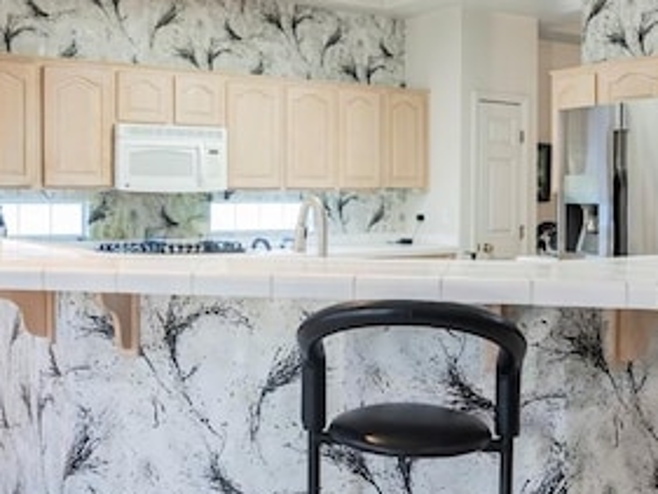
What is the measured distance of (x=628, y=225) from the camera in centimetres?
439

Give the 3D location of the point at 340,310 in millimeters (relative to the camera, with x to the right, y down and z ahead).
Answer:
(23, 128, 1726)

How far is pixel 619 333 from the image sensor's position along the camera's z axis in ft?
6.71

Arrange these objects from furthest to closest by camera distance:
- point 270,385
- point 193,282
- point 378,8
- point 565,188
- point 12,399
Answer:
1. point 378,8
2. point 565,188
3. point 12,399
4. point 270,385
5. point 193,282

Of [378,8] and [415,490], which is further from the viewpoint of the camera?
[378,8]

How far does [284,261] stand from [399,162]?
13.6ft

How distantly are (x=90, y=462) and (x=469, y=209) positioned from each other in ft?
14.0

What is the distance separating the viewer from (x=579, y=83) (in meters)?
4.97

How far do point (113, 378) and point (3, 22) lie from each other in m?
3.23

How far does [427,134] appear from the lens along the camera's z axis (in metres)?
6.31

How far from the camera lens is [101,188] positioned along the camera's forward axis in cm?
494

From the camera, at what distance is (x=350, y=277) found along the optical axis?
1816 millimetres

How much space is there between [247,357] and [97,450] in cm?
53

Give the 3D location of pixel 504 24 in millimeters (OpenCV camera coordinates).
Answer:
(1325, -1688, 6262)

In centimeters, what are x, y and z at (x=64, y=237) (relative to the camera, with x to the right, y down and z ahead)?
(-162, -6, 503)

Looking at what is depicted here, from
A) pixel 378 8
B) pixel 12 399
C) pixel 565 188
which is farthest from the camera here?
pixel 378 8

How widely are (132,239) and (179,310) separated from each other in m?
3.11

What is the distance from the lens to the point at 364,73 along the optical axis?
6.28m

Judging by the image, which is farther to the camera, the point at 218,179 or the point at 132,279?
the point at 218,179

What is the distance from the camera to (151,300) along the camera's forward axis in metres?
2.27

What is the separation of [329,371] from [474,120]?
4.28 m

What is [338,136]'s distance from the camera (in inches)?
230

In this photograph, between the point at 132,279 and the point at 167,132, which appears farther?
the point at 167,132
